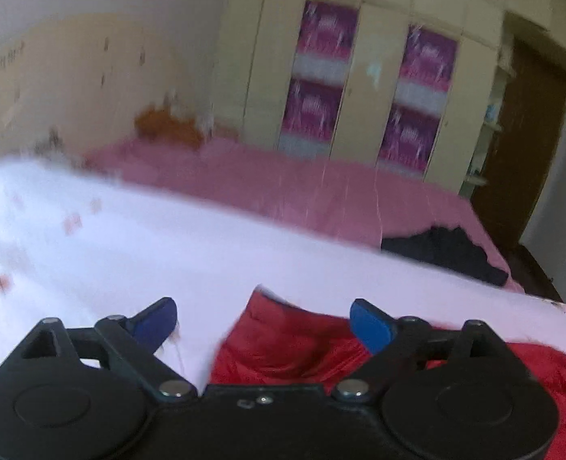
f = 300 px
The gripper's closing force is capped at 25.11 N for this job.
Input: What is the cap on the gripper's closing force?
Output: The gripper's closing force is capped at 25.11 N.
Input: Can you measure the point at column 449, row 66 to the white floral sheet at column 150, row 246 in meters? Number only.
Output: 2.20
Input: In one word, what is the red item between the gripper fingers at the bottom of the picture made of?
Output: Fabric
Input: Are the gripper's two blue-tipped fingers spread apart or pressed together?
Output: Spread apart
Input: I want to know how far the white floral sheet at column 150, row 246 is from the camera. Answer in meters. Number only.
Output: 0.32
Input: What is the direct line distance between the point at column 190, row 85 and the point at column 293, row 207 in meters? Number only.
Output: 1.23
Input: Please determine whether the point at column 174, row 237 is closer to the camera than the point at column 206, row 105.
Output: yes
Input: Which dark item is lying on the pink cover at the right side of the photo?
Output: A crumpled black cloth
